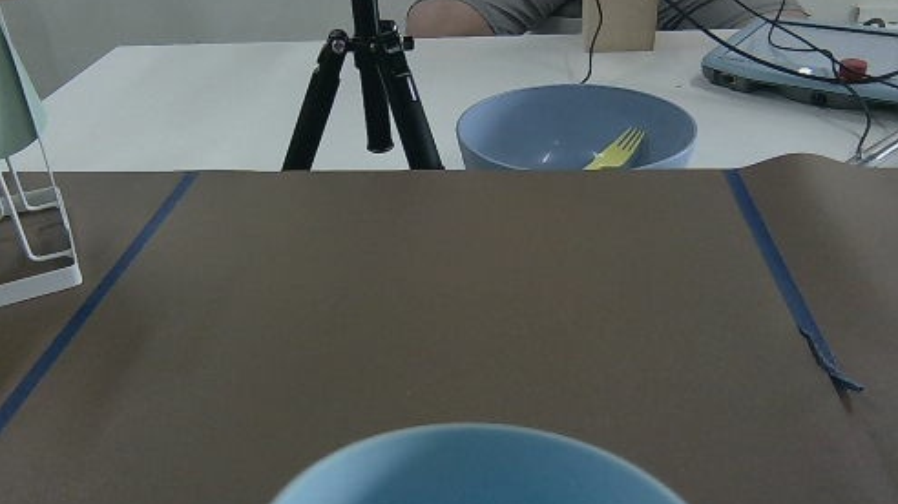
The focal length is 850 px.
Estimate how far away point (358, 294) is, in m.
0.493
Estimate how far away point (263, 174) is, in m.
0.644
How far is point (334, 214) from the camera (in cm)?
58.2
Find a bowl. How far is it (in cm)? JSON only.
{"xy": [546, 126], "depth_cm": 78.1}
